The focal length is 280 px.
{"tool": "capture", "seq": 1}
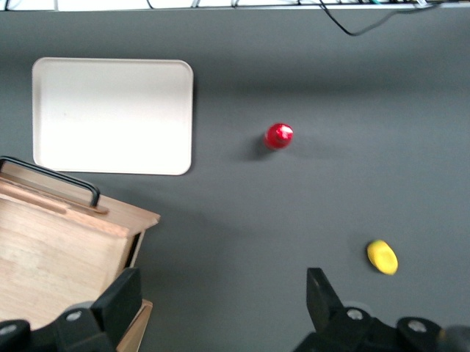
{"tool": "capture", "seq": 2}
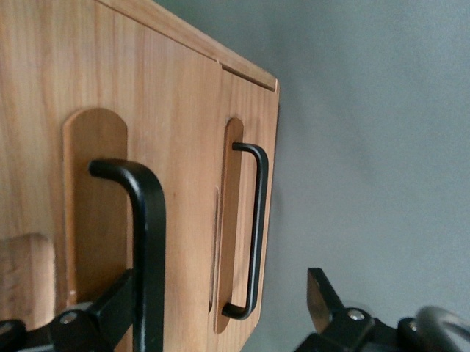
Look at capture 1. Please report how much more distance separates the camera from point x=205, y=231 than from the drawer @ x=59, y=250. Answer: About 208 millimetres.
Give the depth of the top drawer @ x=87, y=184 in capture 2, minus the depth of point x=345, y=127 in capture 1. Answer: -562 millimetres.
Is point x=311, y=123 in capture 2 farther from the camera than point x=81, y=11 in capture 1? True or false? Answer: False.
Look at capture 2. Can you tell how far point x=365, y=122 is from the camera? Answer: About 325 millimetres.
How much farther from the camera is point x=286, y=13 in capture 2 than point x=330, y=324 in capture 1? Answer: 256 millimetres.
